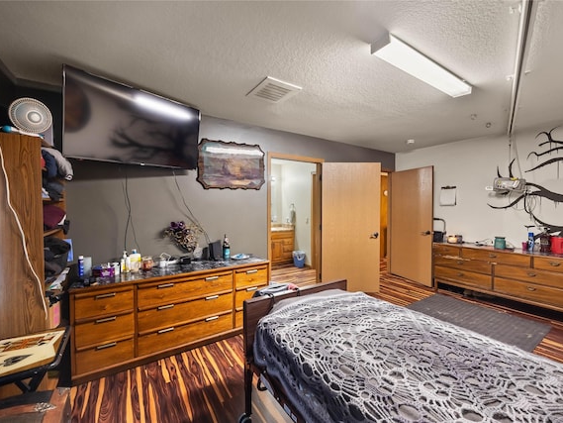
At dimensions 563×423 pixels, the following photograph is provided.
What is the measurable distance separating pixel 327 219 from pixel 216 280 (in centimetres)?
201

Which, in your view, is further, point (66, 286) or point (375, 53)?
point (66, 286)

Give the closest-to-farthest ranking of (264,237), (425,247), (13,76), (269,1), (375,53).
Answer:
(269,1) → (375,53) → (13,76) → (264,237) → (425,247)

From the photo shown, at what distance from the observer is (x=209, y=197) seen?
2.92m

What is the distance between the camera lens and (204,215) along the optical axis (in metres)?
2.89

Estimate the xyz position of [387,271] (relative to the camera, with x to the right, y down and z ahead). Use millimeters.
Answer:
(2125, 1213, 4975)

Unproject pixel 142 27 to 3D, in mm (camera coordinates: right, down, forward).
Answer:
(-823, -1093, 1464)

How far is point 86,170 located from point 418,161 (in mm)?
4936

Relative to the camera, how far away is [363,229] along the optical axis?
12.8ft

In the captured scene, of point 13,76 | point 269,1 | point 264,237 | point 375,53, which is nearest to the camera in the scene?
point 269,1

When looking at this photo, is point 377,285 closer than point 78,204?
No

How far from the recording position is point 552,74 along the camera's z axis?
193 centimetres

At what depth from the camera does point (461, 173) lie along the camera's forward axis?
403 cm

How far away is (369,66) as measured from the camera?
1868 mm

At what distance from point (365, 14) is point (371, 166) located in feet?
8.85

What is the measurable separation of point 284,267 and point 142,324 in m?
3.52

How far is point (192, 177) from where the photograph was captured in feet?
9.22

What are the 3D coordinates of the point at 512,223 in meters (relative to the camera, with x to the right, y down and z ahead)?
(3.27, 0.17, 3.52)

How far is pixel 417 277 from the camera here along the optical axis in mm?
4261

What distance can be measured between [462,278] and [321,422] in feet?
11.8

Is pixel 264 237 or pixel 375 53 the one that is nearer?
pixel 375 53

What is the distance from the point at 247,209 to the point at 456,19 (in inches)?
99.2

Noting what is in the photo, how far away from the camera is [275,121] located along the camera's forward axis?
306 cm
